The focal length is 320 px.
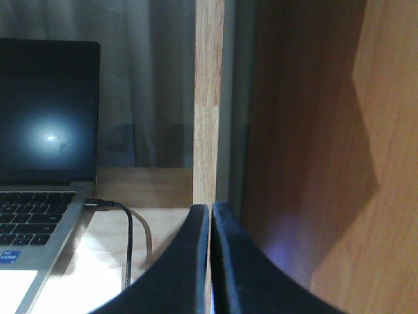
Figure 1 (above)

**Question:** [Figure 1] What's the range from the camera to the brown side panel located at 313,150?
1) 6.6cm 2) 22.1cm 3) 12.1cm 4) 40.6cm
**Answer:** 4

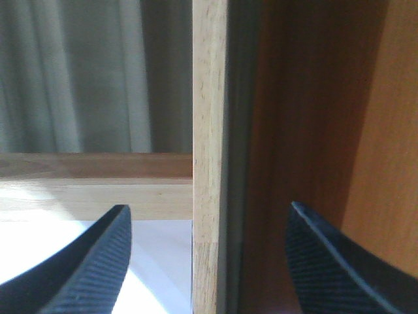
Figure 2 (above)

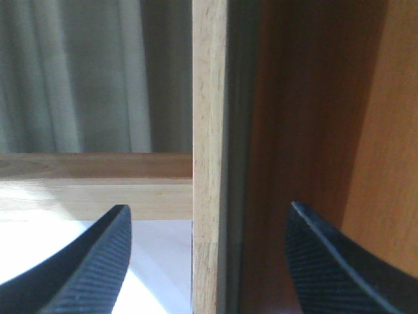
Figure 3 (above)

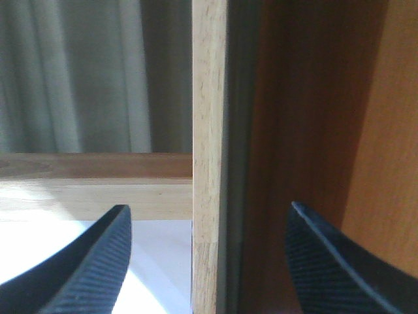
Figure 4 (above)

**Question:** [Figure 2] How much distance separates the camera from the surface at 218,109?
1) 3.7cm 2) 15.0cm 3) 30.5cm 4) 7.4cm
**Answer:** 2

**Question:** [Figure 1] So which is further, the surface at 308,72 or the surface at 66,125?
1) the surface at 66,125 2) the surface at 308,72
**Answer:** 1

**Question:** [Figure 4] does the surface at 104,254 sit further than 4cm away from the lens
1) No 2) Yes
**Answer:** 2

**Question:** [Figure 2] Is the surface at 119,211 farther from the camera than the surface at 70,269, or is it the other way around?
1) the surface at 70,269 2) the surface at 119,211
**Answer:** 2

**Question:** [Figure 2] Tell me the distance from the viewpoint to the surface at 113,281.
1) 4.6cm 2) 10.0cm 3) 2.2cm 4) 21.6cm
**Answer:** 2

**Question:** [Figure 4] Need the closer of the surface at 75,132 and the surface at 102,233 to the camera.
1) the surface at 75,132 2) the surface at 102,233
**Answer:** 2

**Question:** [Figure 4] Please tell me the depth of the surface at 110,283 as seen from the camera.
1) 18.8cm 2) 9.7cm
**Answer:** 2

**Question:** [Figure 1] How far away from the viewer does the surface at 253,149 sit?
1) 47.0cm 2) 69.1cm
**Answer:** 2

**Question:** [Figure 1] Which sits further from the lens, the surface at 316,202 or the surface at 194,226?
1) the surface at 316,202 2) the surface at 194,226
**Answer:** 1

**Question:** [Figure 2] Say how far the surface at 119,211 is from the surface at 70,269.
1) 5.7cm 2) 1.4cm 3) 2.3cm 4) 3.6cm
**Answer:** 4

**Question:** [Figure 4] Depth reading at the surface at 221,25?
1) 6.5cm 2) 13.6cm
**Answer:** 2

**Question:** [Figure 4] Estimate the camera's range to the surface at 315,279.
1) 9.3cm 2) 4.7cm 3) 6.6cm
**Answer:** 1

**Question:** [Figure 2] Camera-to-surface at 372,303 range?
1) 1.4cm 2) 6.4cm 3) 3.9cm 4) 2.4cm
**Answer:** 2

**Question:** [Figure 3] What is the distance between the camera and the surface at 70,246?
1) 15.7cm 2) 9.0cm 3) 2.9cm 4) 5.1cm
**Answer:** 2

